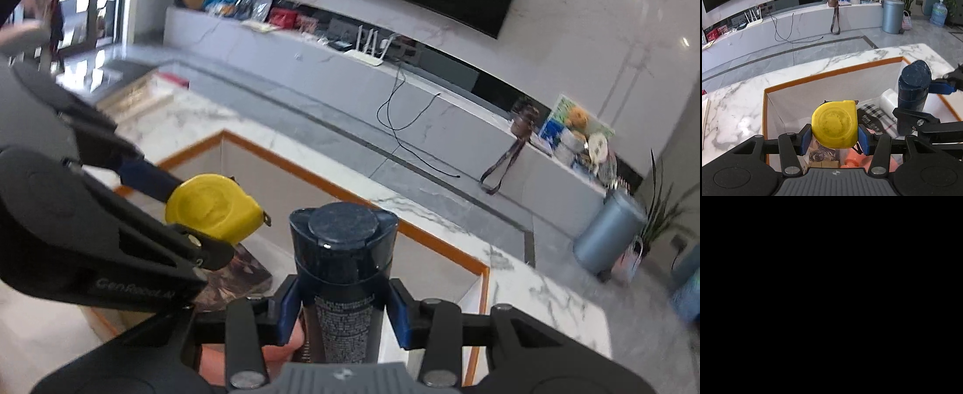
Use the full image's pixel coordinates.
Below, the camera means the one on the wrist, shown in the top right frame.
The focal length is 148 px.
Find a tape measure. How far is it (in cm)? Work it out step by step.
Pixel: (835, 124)
Opposite edges: (833, 101), (835, 149)
Apparent span = √((835 - 833)² + (149 - 101)²) = 48 px
Physical span ≈ 5.0 cm
Distance = focal length · physical span / apparent span = 148 · 5.0 / 48 = 15.4 cm
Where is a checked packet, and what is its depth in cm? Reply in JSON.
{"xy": [876, 116], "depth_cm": 29.4}
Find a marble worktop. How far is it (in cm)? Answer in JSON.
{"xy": [736, 108], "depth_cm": 36.2}
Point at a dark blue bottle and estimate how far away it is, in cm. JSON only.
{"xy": [913, 95], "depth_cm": 12.0}
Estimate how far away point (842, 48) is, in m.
1.33
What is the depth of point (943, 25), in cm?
189.7
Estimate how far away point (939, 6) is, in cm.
163.0
